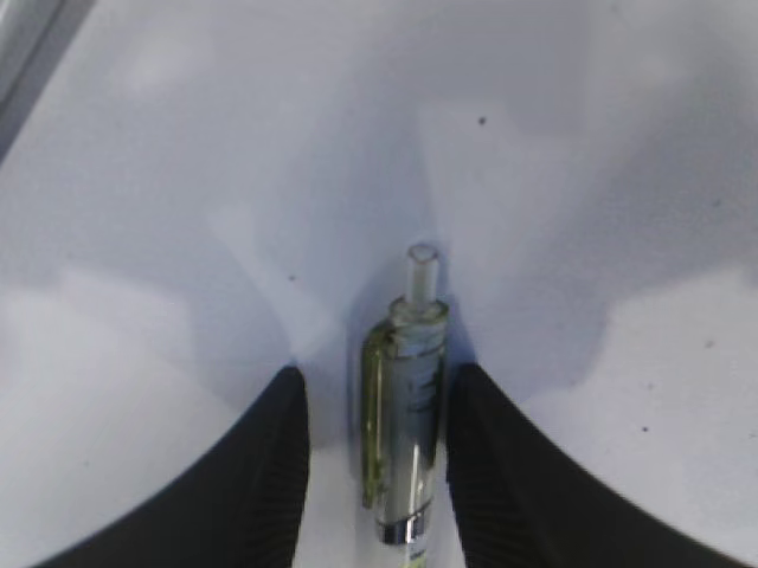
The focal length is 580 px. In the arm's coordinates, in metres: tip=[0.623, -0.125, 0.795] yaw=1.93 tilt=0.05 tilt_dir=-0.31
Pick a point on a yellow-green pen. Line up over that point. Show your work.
Yellow-green pen: pixel (404, 401)
Going straight down, the gripper lands at: (375, 383)
Offset right in the image: about 0.005 m
Offset up in the image: about 0.005 m, after correcting for the viewing angle (in raw pixels, the point is below the landing spot)
Image right, in the arm's axes = (cos(yaw), sin(yaw)) = (cos(1.93), sin(1.93)) = (-0.352, 0.936)
Image up, in the arm's axes = (-sin(yaw), cos(yaw)) = (-0.936, -0.352)
Move = offset right * image right + offset up * image up = 0.005 * (-0.352, 0.936) + 0.005 * (-0.936, -0.352) = (-0.006, 0.003) m
Goal = tip + move = (0.623, -0.125) + (-0.006, 0.003) = (0.617, -0.122) m
Distance to move = sqrt((-0.006)^2 + 0.003^2) = 0.007 m
Lined up already (within 0.02 m)? 0.007 < 0.02, so yes
